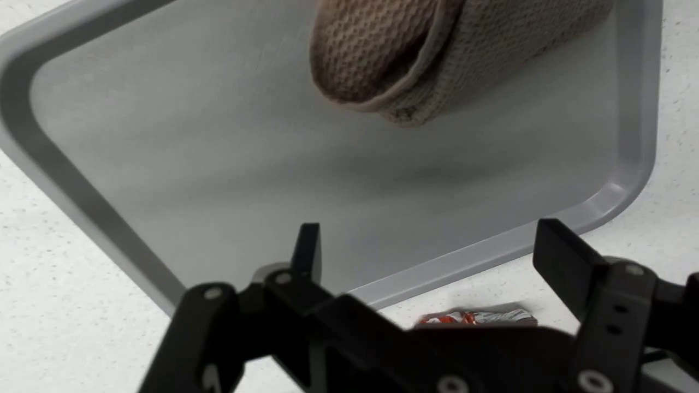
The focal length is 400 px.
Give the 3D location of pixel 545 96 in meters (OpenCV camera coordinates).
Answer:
(0.140, -0.069, 0.289)

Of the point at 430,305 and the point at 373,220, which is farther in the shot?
the point at 430,305

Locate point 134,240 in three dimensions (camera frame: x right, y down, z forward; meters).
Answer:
(-0.168, 0.037, 0.307)

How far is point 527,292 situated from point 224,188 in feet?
1.01

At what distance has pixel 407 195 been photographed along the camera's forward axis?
1.048 feet

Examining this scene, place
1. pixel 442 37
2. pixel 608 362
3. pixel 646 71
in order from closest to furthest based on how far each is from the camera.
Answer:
pixel 608 362 → pixel 442 37 → pixel 646 71

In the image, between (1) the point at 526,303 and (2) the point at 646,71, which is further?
(1) the point at 526,303

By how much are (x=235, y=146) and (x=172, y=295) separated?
14.6 centimetres

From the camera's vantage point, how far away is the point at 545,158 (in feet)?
1.04

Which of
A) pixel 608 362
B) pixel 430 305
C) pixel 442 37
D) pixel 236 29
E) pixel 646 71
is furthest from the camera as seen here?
pixel 430 305

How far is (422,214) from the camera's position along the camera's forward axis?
13.04 inches

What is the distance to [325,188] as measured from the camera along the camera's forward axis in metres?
0.31

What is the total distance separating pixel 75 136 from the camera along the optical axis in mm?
263

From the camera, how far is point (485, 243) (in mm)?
355

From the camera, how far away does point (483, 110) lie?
0.29 metres

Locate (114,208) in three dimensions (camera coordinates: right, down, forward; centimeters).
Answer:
(-17.6, 1.2, 29.4)

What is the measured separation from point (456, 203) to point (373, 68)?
0.551 ft

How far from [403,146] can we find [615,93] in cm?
16.1

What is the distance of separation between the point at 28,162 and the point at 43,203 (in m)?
0.05

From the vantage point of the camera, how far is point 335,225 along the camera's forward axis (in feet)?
1.07

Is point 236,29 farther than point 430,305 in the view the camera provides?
No

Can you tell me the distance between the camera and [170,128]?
0.880 ft

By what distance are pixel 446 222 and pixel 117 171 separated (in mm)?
256
